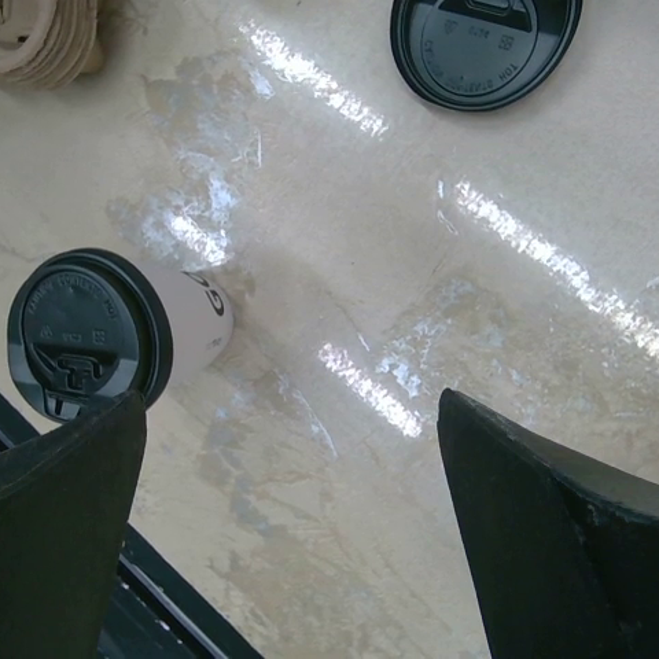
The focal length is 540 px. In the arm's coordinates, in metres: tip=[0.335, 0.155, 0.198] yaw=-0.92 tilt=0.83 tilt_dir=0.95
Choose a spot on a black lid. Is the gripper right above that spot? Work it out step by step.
Black lid: at (471, 55)
Where the gripper would land: (390, 340)
Gap right in the picture ≈ 0.044 m
Gap up in the picture ≈ 0.155 m
Picture right, in the arm's axes = (cos(yaw), sin(yaw)) = (cos(-0.92), sin(-0.92)) = (0.606, -0.796)
Picture up, in the arm's axes = (-sin(yaw), cos(yaw)) = (0.796, 0.606)
Move = gap right × picture right + gap up × picture up = 0.044 × (0.606, -0.796) + 0.155 × (0.796, 0.606) = (0.150, 0.059) m
New position = tip + move = (0.335, 0.155) + (0.150, 0.059) = (0.485, 0.214) m
Length of the move = √(0.150² + 0.059²) = 0.161 m
Lined up (within 0.02 m)? 0.161 ≥ 0.02, so no
